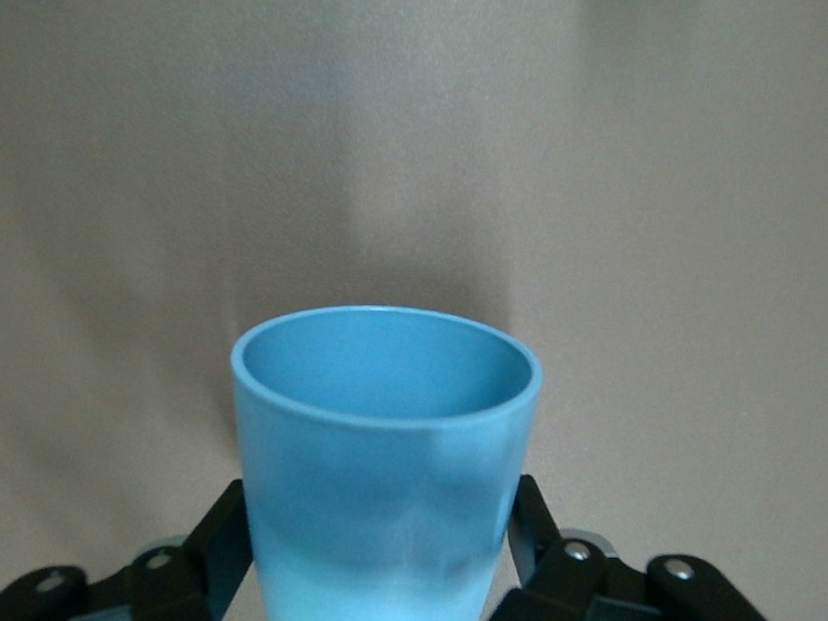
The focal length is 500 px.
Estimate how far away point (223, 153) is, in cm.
16.4
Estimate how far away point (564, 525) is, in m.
0.197
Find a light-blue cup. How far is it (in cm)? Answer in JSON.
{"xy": [355, 492], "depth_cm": 10.4}
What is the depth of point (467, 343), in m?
0.160
